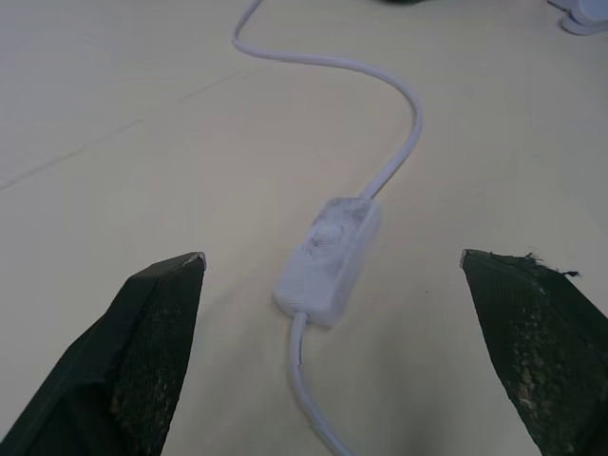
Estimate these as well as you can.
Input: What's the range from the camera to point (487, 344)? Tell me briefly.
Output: Around 89 mm.
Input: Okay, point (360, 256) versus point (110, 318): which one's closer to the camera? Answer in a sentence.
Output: Point (110, 318) is nearer.
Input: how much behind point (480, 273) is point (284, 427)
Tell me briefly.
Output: 31 mm.
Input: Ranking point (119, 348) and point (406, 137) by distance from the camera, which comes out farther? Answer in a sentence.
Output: The more distant is point (406, 137).
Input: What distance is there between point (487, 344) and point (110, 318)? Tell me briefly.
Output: ~83 mm
